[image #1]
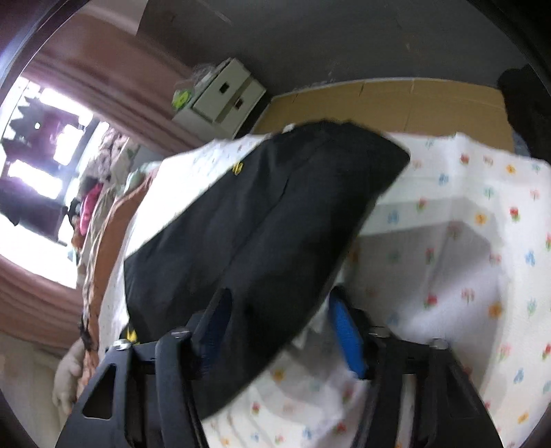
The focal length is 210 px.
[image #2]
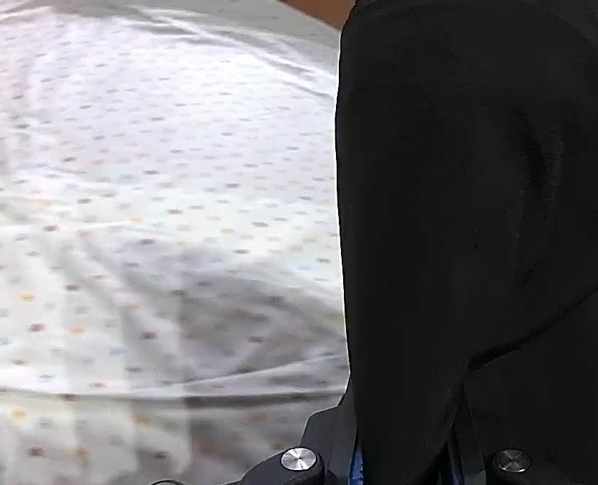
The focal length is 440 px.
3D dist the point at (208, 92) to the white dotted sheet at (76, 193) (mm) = 240
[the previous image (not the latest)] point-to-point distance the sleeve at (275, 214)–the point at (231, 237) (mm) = 37
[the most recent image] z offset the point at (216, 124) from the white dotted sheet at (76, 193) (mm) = 144
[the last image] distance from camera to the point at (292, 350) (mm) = 343
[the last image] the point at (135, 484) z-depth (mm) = 230
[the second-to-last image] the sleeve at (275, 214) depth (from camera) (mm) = 125
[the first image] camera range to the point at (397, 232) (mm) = 95
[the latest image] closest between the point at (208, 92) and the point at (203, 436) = point at (203, 436)
